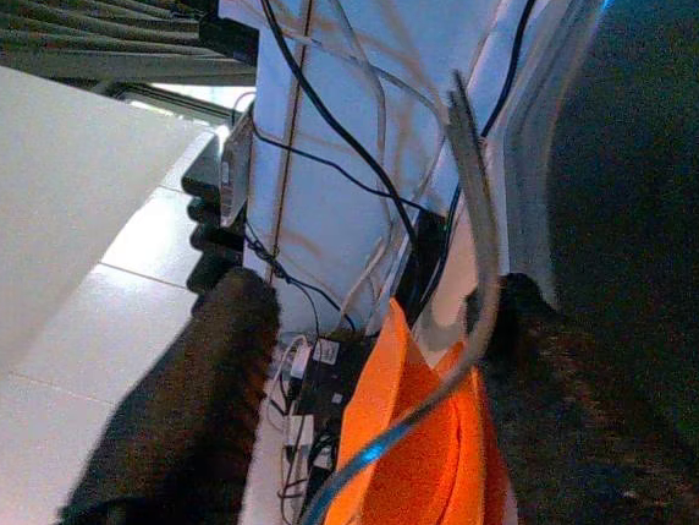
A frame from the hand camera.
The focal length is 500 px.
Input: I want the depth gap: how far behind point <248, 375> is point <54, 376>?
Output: ~78.9 centimetres.
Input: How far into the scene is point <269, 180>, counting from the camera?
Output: ~55.4 centimetres.
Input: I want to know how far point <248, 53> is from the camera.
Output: ~51.8 centimetres.
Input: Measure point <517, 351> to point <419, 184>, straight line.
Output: ~47.1 centimetres.
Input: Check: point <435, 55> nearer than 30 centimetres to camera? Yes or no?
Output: No.
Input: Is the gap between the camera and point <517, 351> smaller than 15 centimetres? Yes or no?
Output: Yes.
